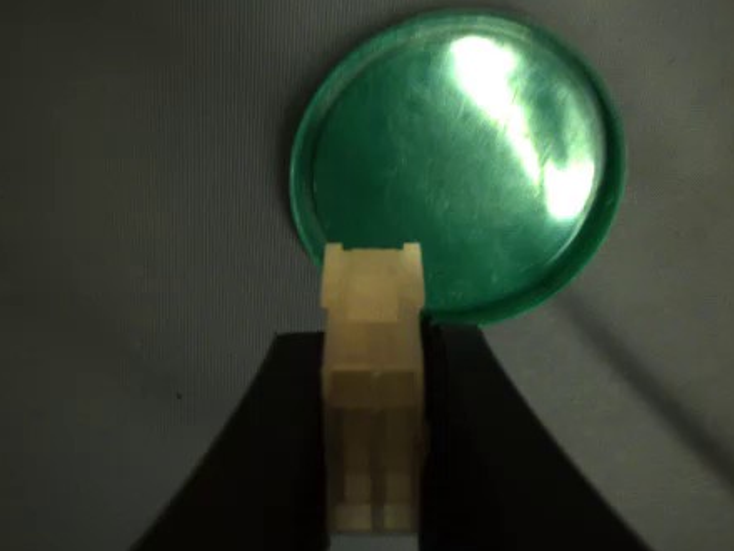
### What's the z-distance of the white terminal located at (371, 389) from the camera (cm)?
Approximately 10.1 cm

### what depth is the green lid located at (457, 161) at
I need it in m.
Approximately 0.299 m

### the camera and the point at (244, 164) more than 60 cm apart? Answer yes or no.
No

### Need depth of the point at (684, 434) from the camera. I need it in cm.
Approximately 33.6 cm

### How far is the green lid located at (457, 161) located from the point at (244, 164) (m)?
Approximately 0.063 m

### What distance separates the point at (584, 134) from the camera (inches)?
Approximately 11.7 in

